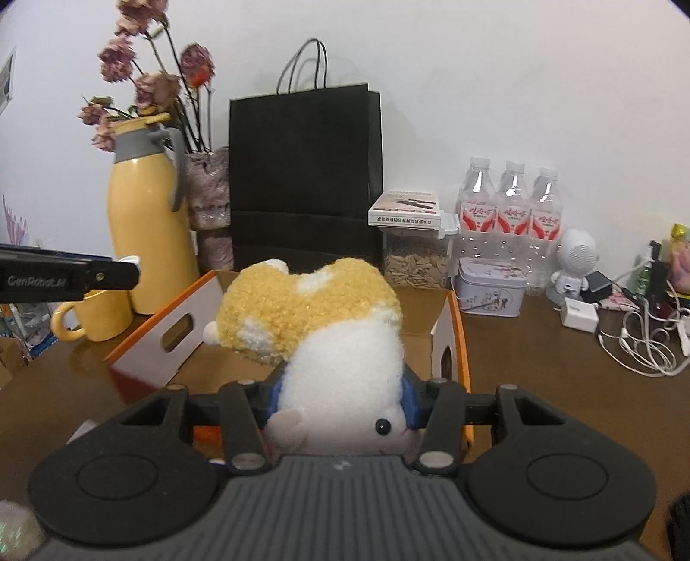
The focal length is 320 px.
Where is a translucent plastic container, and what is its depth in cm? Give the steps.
Location: (415, 256)
Edge pixels: (384, 255), (452, 249)
Size in the image = sqrt((452 - 384)^2 + (255 - 249)^2) = 68 px
Real size ≈ 10.2 cm
Distance = focal length * real size / size in the image = 320 * 10.2 / 68 = 48.0 cm
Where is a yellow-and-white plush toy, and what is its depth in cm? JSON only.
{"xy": [331, 322], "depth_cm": 11.6}
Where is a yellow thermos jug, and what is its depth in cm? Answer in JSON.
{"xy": [147, 209], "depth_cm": 39.9}
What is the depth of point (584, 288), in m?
0.47
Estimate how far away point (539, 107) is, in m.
0.41
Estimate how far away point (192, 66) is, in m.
0.35
